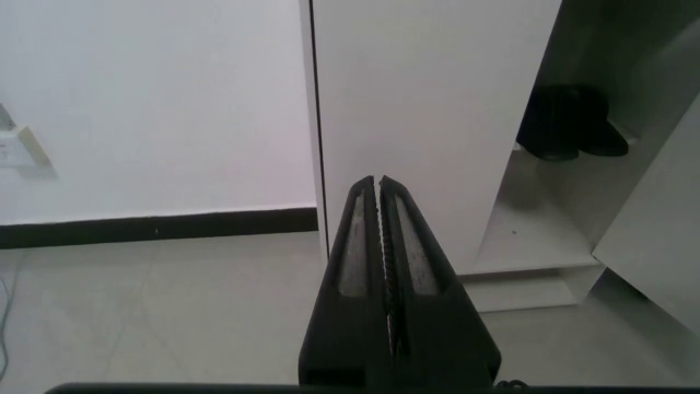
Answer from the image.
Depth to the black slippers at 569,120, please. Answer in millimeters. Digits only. 521
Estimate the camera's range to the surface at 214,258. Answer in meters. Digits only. 0.752
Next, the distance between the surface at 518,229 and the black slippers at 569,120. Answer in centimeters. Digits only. 20.6
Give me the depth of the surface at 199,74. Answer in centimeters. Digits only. 58.4
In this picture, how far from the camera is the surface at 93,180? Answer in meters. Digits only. 0.694
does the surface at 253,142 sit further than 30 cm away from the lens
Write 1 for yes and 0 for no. 1
